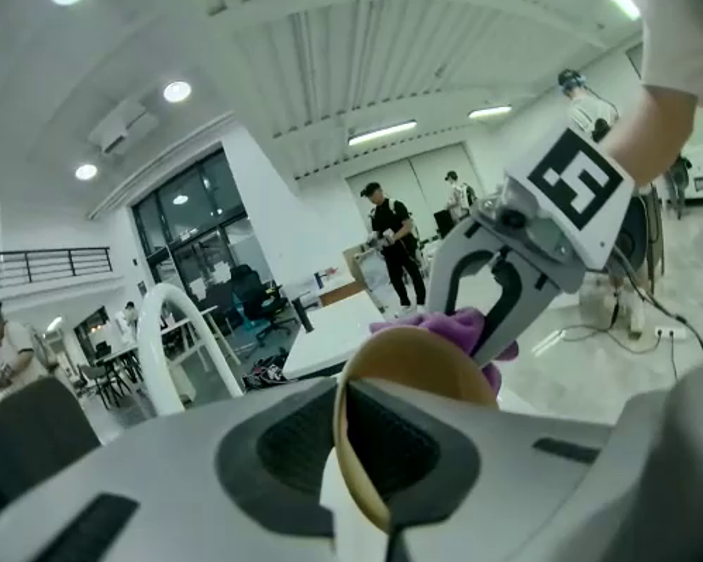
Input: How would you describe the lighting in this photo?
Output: Bright indoor lighting from ceiling lights
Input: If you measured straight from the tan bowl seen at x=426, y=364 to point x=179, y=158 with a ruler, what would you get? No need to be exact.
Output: 5.6 meters
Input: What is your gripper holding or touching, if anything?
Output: The gripper is holding a tan, curved, bowl-like object by its rim.
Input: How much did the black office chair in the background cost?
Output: I can't tell what the chair cost from a photo.
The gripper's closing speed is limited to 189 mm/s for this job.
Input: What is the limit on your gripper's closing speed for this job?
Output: The closing speed is limited to 189 mm/s.
